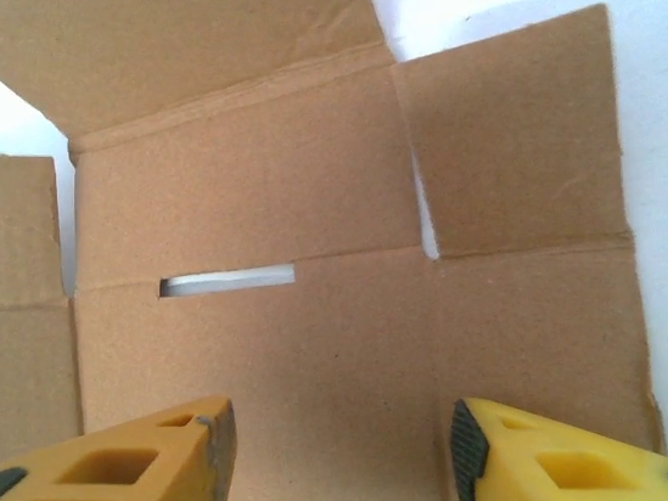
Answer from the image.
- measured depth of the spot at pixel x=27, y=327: 15cm
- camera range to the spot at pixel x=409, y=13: 11cm
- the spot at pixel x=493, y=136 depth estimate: 9cm
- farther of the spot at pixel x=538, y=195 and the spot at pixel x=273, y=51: The spot at pixel x=273, y=51
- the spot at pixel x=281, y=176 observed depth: 11cm
